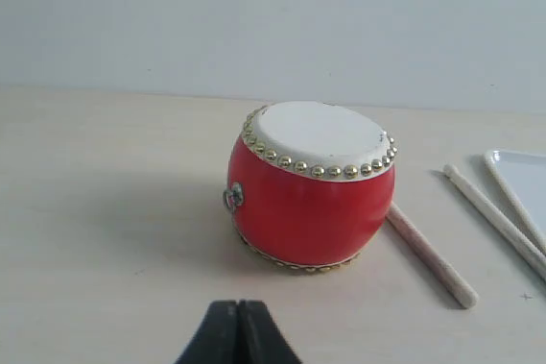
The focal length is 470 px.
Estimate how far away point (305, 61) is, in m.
0.672
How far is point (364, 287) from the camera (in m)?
0.395
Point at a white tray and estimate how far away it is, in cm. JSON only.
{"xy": [519, 172], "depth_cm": 59.2}
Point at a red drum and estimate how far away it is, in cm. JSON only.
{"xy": [310, 182], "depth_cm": 34.1}
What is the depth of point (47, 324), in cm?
33.1
